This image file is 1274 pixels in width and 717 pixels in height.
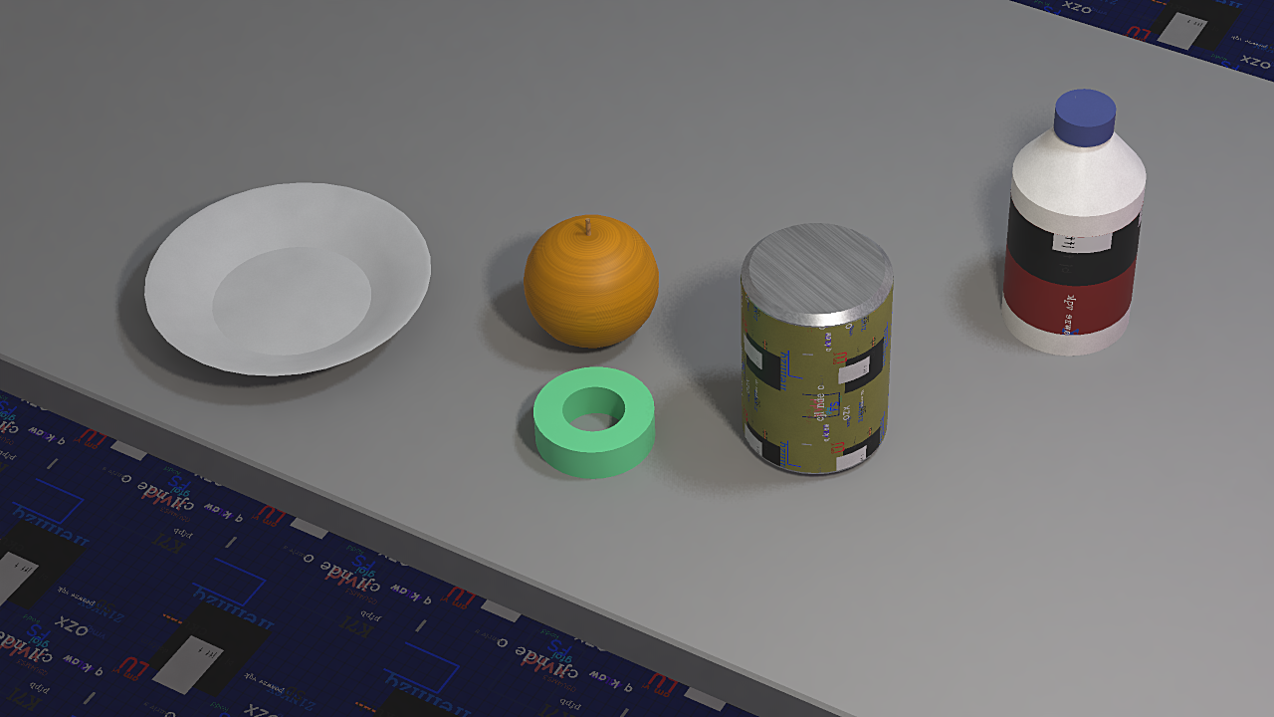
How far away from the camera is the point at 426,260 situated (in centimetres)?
152.2

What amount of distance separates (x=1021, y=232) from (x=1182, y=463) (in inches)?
5.60

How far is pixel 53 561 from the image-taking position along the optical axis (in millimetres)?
2477

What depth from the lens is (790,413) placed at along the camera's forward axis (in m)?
1.398

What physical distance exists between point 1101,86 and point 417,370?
0.445 meters

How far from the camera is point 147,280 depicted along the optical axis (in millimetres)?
1518

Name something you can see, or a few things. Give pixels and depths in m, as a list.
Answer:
- can [815, 347]: 1.363 m
- plate [288, 279]: 1.541 m

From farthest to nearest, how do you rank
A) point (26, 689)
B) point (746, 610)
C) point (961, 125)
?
point (26, 689), point (961, 125), point (746, 610)

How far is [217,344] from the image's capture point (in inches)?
59.01

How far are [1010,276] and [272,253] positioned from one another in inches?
15.85

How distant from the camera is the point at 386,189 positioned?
1599mm

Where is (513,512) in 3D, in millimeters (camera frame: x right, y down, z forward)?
(-62, 77, 1417)

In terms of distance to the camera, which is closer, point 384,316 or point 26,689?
point 384,316

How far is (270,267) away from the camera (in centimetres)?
154.9

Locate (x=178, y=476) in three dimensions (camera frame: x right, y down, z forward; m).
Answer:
(-0.411, 0.106, 2.546)

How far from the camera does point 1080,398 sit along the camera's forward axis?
1.462m

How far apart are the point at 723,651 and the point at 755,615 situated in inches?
1.07
